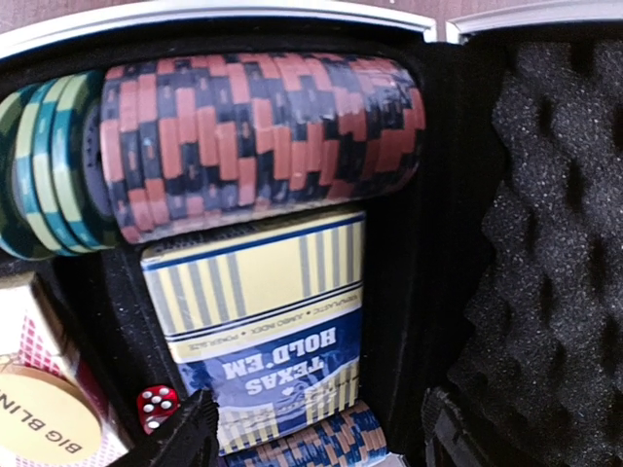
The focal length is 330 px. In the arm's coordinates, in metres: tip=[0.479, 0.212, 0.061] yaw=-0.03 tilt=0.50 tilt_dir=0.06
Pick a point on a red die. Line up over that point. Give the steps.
Red die: pixel (156, 401)
Going straight down, the gripper lands at: (296, 372)
Gap right in the image ≈ -0.052 m
Gap up in the image ≈ -0.009 m
Image right, in the arm's axes = (cos(yaw), sin(yaw)) = (cos(-0.03), sin(-0.03)) = (1.000, -0.030)
Image up, in the arm's axes = (-sin(yaw), cos(yaw)) = (0.030, 1.000)
Move = gap right · image right + gap up · image up = -0.052 · (1.000, -0.030) + (-0.009) · (0.030, 1.000) = (-0.052, -0.007) m
New position = tip + move = (0.479, 0.212) + (-0.052, -0.007) = (0.427, 0.205) m
Length of the move = √((-0.052)² + (-0.007)²) = 0.052 m
Lined up to begin with (within 0.02 m)? 0.052 ≥ 0.02, so no
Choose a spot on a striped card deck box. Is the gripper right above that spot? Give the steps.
Striped card deck box: pixel (263, 320)
Going straight down, the gripper lands at: (296, 372)
Gap right in the image ≈ -0.010 m
Gap up in the image ≈ 0.027 m
Image right, in the arm's axes = (cos(yaw), sin(yaw)) = (cos(-0.03), sin(-0.03)) = (1.000, -0.030)
Image up, in the arm's axes = (-sin(yaw), cos(yaw)) = (0.030, 1.000)
Move = gap right · image right + gap up · image up = -0.010 · (1.000, -0.030) + 0.027 · (0.030, 1.000) = (-0.009, 0.027) m
New position = tip + move = (0.479, 0.212) + (-0.009, 0.027) = (0.470, 0.239) m
Length of the move = √((-0.009)² + 0.027²) = 0.028 m
Lined up (within 0.02 m)? 0.028 ≥ 0.02, so no
